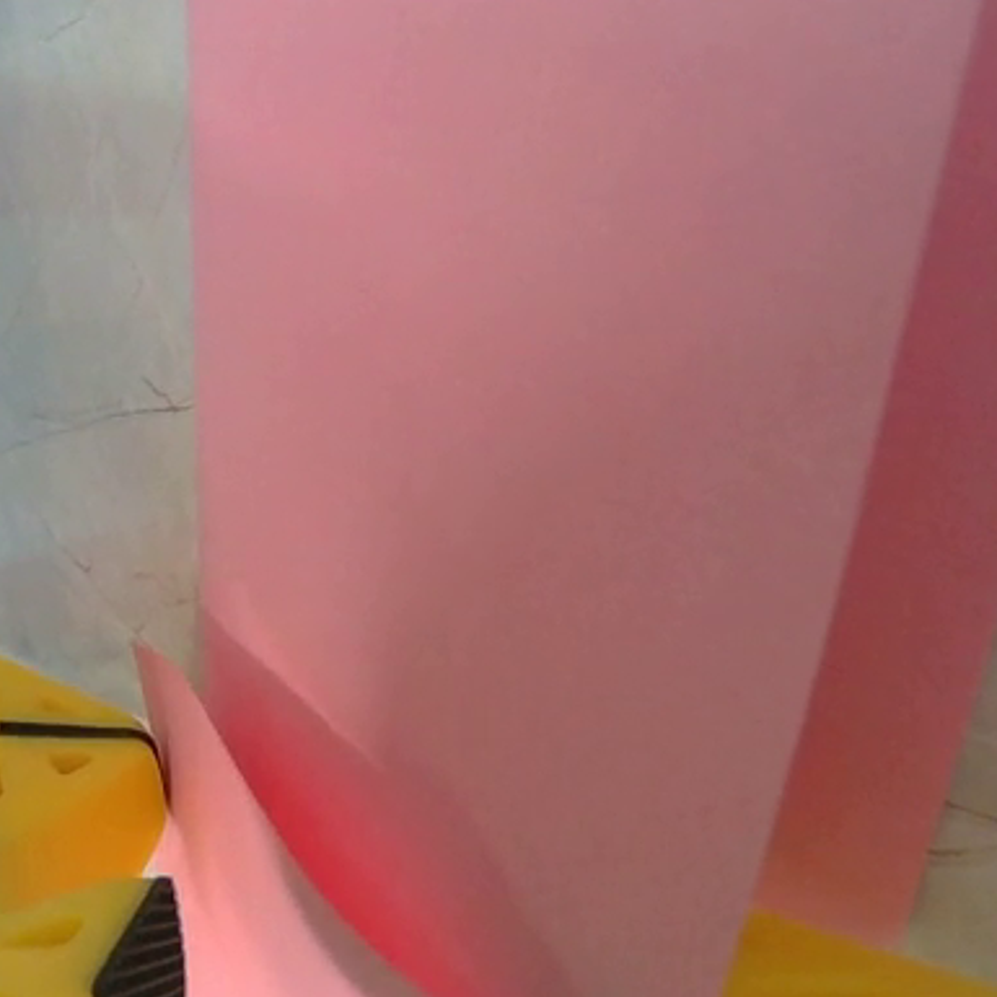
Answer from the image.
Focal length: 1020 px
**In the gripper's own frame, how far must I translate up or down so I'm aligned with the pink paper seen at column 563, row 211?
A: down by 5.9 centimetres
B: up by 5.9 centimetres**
B

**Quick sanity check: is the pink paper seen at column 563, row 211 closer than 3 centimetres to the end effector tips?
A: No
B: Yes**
A

